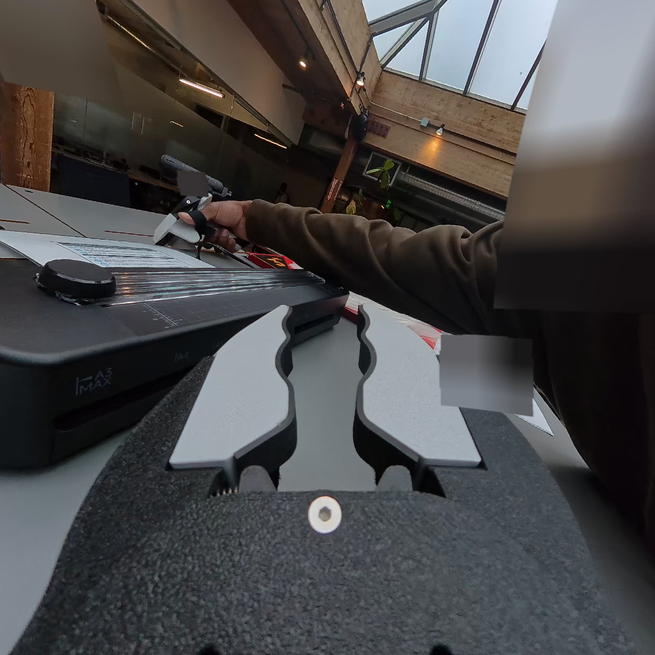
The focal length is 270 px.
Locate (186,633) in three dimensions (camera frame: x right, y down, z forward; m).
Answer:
(-0.019, 0.042, 0.037)

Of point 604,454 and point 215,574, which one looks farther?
point 604,454

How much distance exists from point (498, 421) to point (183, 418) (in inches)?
3.23

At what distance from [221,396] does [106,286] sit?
131 mm

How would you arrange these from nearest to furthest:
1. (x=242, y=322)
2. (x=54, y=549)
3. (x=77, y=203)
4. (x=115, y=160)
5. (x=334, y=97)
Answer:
1. (x=54, y=549)
2. (x=242, y=322)
3. (x=77, y=203)
4. (x=115, y=160)
5. (x=334, y=97)

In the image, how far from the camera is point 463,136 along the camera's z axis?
4.894 metres

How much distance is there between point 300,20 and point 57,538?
495.4 cm

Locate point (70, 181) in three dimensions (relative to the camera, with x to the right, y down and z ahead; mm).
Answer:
(-1706, -970, 1824)

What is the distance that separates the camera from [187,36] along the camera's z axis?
11.094ft

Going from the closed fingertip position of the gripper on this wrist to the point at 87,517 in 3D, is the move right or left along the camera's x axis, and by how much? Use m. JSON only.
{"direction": "left", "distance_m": 0.045}

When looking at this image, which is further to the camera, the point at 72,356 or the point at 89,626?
the point at 72,356

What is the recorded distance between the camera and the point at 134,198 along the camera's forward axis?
3905mm

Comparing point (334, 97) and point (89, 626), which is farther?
point (334, 97)

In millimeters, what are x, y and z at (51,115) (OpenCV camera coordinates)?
(-1825, -1401, 1816)

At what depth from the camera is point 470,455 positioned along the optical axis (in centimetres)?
6.3

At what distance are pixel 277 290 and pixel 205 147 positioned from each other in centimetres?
532.7

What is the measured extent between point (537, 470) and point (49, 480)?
19.7cm

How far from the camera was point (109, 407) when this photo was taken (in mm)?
144

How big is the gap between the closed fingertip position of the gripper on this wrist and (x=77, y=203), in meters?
2.410

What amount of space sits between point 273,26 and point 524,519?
6.091m

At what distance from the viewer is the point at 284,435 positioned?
0.071 meters

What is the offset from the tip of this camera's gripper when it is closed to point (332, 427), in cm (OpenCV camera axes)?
(0.6, 9.9, 10.2)

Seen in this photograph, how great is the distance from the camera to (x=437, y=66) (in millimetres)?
4809

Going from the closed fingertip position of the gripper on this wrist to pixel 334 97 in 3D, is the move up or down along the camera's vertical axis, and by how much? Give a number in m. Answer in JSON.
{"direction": "up", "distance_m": 4.172}

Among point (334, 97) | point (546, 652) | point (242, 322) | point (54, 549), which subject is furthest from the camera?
point (334, 97)

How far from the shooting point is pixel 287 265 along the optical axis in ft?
2.231

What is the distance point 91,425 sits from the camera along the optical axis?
137 mm
